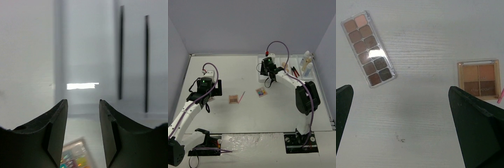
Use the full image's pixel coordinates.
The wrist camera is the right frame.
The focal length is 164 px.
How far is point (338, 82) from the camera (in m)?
0.29
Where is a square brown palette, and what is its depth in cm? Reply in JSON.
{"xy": [479, 79], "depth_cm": 27.4}
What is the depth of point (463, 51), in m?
0.28
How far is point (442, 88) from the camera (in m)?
0.28
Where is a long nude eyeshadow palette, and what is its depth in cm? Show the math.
Location: (368, 49)
Endpoints: (353, 15), (384, 82)
Span in the image = sqrt((384 - 353)**2 + (82 - 15)**2) = 74 px
True span ~ 13.2 cm
Depth = focal length * true span / span in the image = 164 * 13.2 / 74 = 29.3 cm
